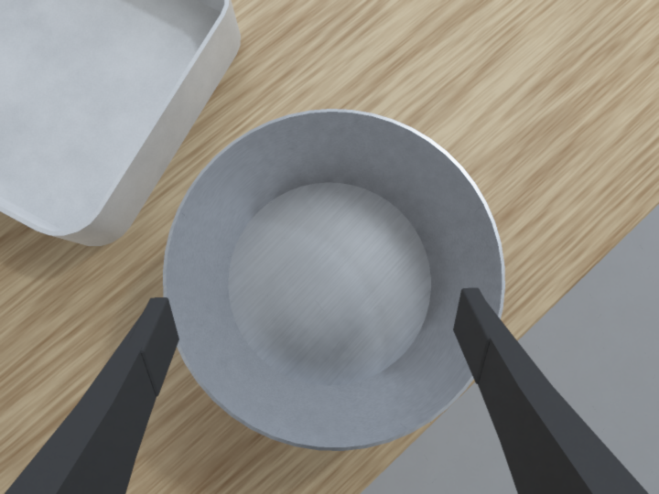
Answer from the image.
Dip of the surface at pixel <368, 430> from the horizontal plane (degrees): 86
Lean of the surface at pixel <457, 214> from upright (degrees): 8
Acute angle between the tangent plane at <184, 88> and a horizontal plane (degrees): 89
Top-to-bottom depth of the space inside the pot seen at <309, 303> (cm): 7
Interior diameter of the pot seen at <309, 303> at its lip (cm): 15
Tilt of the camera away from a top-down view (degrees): 9
